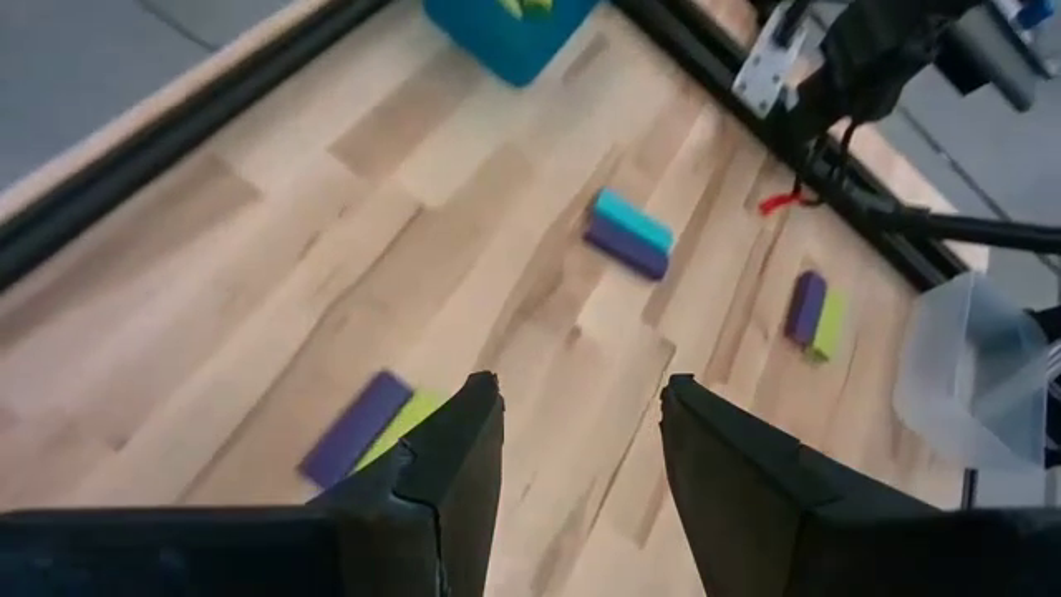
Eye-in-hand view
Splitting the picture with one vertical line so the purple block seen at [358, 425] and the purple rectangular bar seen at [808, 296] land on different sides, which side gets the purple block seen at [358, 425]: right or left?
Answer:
left
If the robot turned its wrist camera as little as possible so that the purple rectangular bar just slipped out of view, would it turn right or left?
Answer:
left
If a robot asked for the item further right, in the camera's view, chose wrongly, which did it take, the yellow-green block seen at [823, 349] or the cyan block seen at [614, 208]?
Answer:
the cyan block
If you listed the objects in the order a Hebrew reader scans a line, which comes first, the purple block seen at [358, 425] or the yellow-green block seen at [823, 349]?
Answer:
the yellow-green block
